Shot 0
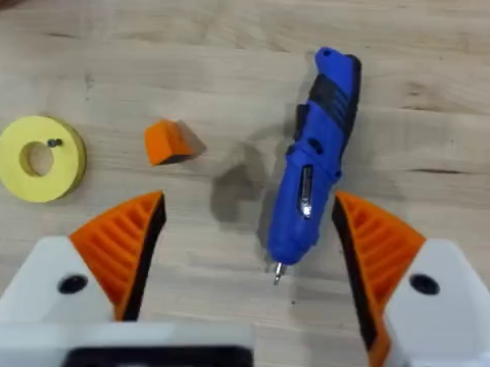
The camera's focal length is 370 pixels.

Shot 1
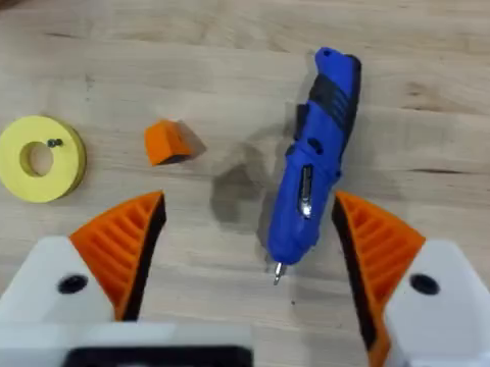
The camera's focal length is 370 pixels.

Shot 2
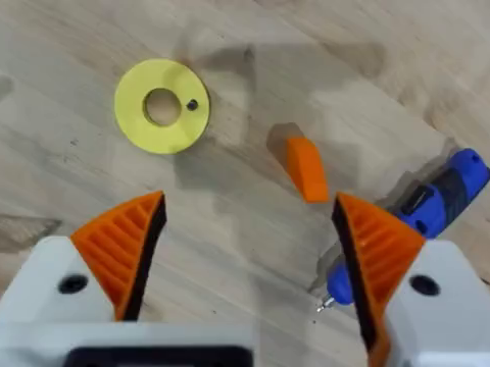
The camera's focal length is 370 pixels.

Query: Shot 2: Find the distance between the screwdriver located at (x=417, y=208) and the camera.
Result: around 0.38 m
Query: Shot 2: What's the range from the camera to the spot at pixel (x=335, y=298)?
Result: around 0.40 m
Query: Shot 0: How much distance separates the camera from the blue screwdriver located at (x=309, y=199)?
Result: around 0.34 m
